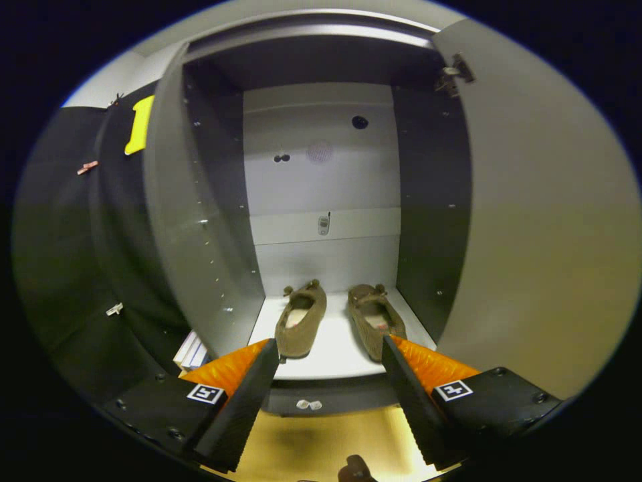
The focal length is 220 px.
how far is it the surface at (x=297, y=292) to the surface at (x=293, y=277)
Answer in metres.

0.127

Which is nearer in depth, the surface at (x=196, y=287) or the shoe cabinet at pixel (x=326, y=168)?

surface at (x=196, y=287)

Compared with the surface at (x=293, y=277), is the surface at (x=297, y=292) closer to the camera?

yes

